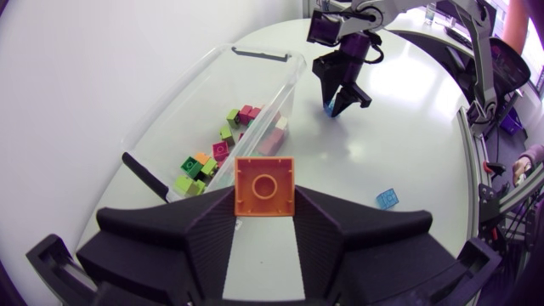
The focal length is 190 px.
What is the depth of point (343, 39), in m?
0.300
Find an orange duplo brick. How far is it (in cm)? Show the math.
Location: (265, 173)
Endpoints: (235, 186), (294, 186)
Size in the image = 294 - 235 = 59 px
Actual size ≈ 3.3 cm
Distance from the camera = focal length · actual size / size in the image = 190 · 3.3 / 59 = 10.6 cm
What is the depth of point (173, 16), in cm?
44.7
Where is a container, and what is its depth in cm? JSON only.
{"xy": [242, 76], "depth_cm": 39.0}
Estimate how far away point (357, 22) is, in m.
0.263
